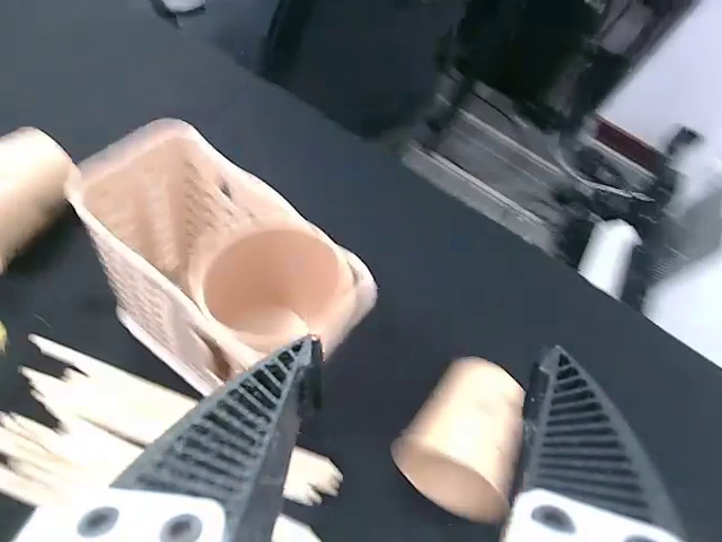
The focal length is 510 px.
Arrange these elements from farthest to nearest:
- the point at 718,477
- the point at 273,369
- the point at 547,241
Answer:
the point at 547,241 → the point at 718,477 → the point at 273,369

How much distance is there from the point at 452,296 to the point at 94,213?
0.285 metres

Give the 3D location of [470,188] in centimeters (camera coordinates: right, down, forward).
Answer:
(31.9, -21.2, 140.9)

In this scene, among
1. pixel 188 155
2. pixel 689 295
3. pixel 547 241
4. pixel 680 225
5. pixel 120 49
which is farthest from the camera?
pixel 547 241

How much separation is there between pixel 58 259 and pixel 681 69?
1.522 meters

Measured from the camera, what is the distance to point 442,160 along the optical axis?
1.435m

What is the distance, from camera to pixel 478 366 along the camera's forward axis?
378 millimetres

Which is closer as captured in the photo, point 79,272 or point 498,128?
point 79,272

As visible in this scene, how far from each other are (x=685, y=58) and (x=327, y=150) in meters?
1.277

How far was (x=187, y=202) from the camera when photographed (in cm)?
33.1

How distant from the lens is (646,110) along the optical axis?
4.789ft

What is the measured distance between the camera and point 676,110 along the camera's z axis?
140.7 centimetres

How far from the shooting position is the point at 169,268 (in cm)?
36.9

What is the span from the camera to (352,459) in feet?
1.202

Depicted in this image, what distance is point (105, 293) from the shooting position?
383 mm

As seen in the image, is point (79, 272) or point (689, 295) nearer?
point (79, 272)

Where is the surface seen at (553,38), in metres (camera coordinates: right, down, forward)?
(0.494, -0.564, 1.284)

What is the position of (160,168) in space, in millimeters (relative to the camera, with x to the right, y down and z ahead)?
(-112, -56, 297)

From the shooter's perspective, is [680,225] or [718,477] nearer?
[718,477]

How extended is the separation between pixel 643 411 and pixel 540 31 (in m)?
1.127

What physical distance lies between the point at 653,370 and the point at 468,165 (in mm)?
1069

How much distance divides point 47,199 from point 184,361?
158 mm

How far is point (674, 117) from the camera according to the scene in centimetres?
142.4
